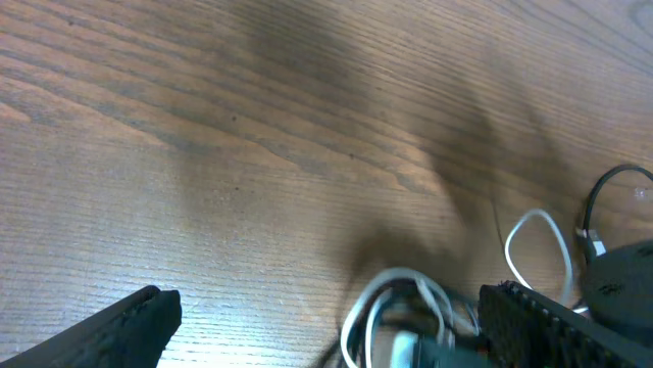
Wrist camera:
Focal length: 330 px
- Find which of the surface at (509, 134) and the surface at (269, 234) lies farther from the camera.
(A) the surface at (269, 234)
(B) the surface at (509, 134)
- (B) the surface at (509, 134)
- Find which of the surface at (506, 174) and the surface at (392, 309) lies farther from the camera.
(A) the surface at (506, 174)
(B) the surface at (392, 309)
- (A) the surface at (506, 174)
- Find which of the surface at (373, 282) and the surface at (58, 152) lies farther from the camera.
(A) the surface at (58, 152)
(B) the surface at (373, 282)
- (B) the surface at (373, 282)
